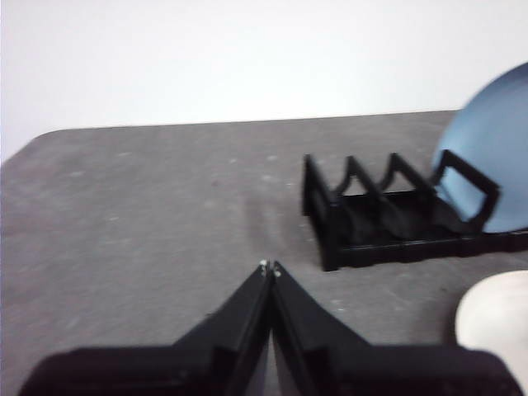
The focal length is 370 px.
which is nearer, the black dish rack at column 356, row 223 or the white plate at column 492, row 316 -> The white plate.
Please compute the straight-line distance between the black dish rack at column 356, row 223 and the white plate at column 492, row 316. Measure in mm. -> Approx. 149 mm.
